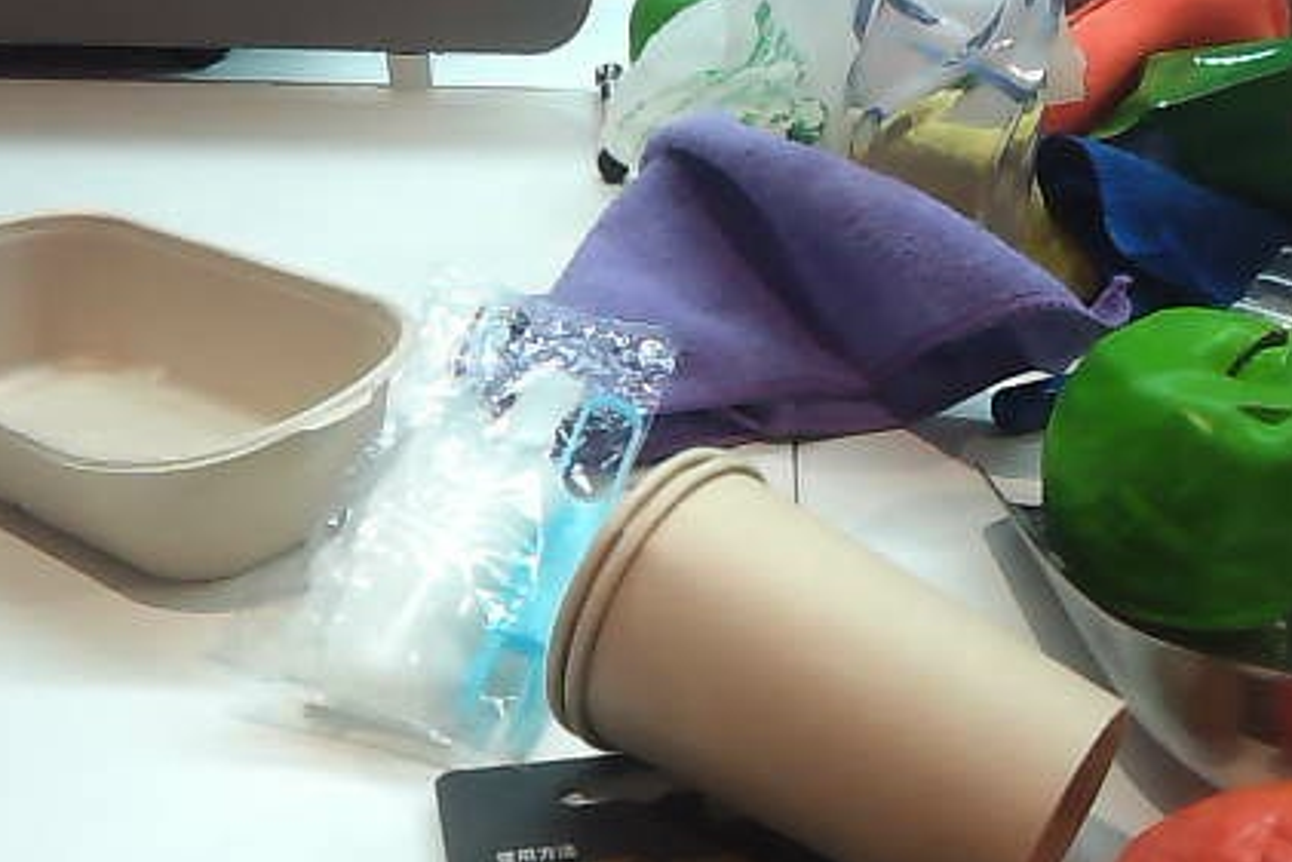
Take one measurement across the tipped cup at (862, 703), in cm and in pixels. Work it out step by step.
True span ≈ 5.7 cm
Opposite edges: (782, 832), (934, 590)
Span in the image = √((934 - 782)² + (832 - 590)²) = 286 px
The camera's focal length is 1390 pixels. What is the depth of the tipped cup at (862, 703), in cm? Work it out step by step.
Distance = focal length × true span / span in the image = 1390 × 5.7 / 286 = 27.7 cm
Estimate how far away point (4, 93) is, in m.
0.759
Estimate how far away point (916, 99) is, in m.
0.431
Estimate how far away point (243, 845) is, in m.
0.303
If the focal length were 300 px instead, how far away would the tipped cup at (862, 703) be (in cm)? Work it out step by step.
Distance = focal length × true span / span in the image = 300 × 5.7 / 286 = 6.0 cm
